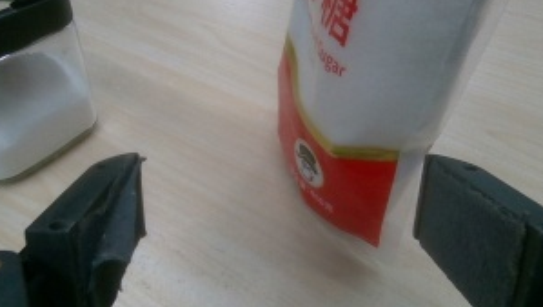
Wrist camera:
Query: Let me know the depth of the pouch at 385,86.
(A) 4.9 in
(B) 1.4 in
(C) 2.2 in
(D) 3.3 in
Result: (A)
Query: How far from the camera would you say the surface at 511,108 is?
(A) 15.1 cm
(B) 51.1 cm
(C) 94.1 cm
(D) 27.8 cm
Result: (D)
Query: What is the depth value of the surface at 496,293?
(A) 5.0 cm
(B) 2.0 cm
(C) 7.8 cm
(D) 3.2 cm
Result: (C)
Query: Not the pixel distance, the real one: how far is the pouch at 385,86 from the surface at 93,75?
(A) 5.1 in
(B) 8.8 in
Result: (B)
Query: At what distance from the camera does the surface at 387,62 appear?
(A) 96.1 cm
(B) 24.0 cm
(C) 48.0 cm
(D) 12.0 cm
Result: (D)
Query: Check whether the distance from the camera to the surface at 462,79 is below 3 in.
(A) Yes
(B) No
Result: (B)
